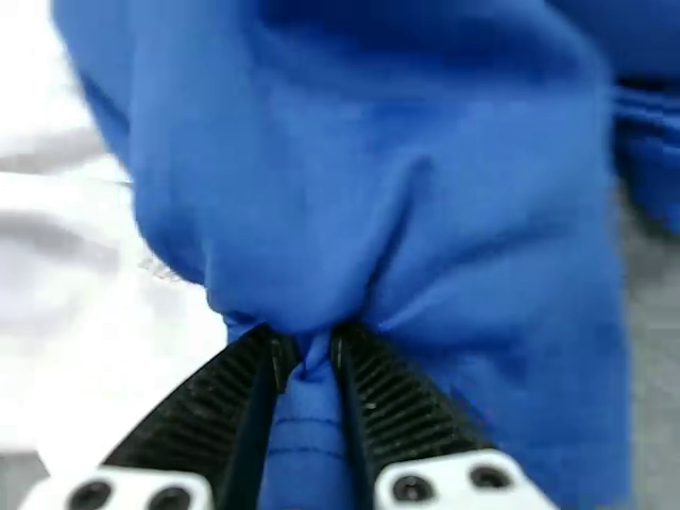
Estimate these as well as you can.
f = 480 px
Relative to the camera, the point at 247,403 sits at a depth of 4 inches.
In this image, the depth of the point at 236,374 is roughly 4 inches.
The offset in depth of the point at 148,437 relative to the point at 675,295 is -2 inches.
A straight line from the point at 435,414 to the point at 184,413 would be 2 inches long.
